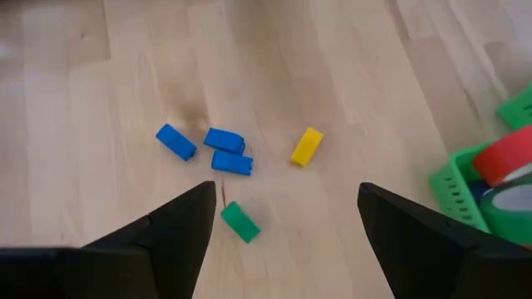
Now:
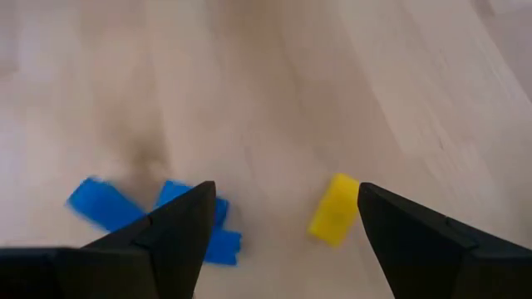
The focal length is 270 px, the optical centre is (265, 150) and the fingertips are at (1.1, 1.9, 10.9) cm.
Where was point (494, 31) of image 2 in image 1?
[408, 50]
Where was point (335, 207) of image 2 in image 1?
[306, 145]
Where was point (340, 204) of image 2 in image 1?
[309, 144]
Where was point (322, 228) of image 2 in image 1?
[298, 157]
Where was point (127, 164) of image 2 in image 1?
[183, 119]
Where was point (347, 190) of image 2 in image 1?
[313, 136]
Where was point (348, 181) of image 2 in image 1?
[314, 132]
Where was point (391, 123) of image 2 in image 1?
[342, 102]
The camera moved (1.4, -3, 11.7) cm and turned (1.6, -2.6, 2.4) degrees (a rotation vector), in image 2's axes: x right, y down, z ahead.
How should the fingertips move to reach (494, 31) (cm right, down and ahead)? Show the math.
Match in image 1: (408, 50)
Lens distortion: small
Without the rotation = (408, 50) rotated by (-1.6, 2.6, -2.4) degrees = (418, 50)
Shift in x = 418 - 494 = -76 px
Pixels from centre = 418 - 265 = 153 px
Depth = (focal length · move right - pixels from centre · move ahead) / shift = (270 · 1.4 - 153 · 11.7) / (-76) = (378 - 1790.1) / (-76) = -1412.1 / (-76) = 18.6 cm
Right of the camera = (x - centre x) · depth / focal length = (494 - 265) · 18.6 / 270 = 15.8 cm
Down from the camera = (y - centre y) · depth / focal length = (31 - 150) · 18.6 / 270 = -8.2 cm
Offset = (right, down, depth) - fingertips = (15.8, -8.2, 18.6) - (1.1, 1.9, 10.9) = (14.7, -10.1, 7.7) cm
Would the fingertips close on that exact spot? no
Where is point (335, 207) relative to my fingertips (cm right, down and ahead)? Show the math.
Match in image 1: (306, 145)
Lens distortion: small
Without the rotation = (306, 145) rotated by (-1.6, 2.6, -2.4) degrees = (319, 151)
Shift in y = 151 - 207 = -56 px
Pixels from centre = 151 - 150 = 1 px
Depth = (focal length · move down - pixels from centre · move ahead) / shift = (270 · (-3) - 1 · 11.7) / (-56) = (-810 - 11.7) / (-56) = -821.7 / (-56) = 14.7 cm
Right of the camera = (x - centre x) · depth / focal length = (335 - 265) · 14.7 / 270 = 3.8 cm
Down from the camera = (y - centre y) · depth / focal length = (207 - 150) · 14.7 / 270 = 3.1 cm
Offset = (right, down, depth) - fingertips = (3.8, 3.1, 14.7) - (1.1, 1.9, 10.9) = (2.7, 1.2, 3.8) cm
Would the fingertips close on that exact spot? no
